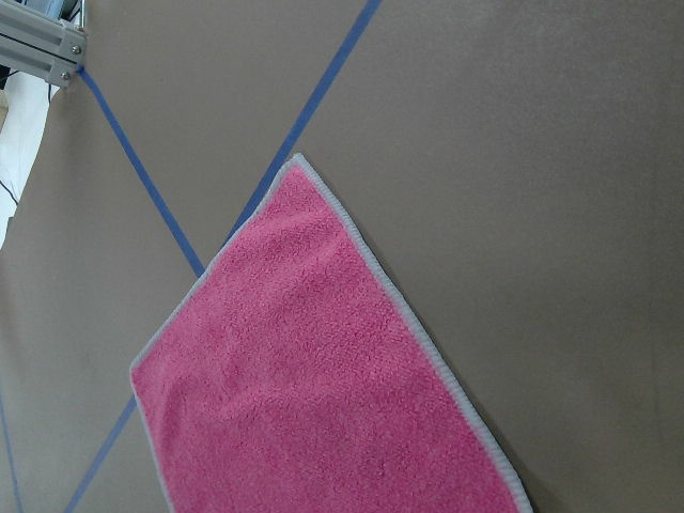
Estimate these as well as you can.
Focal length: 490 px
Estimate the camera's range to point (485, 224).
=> 8.8 inches.
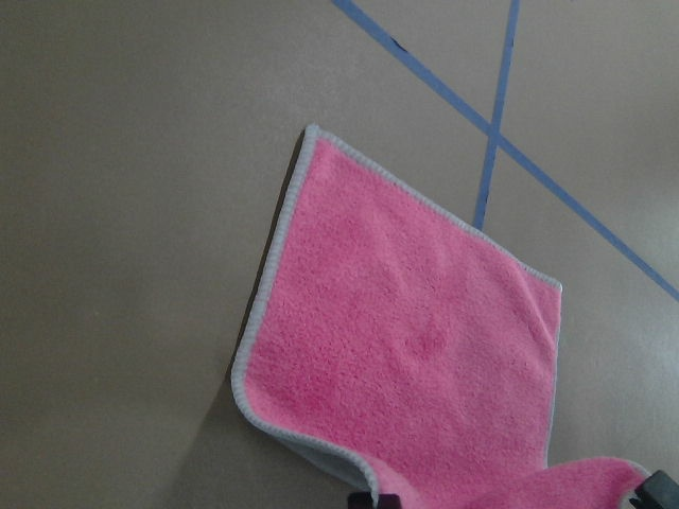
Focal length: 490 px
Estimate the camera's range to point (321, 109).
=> 10.4 inches.
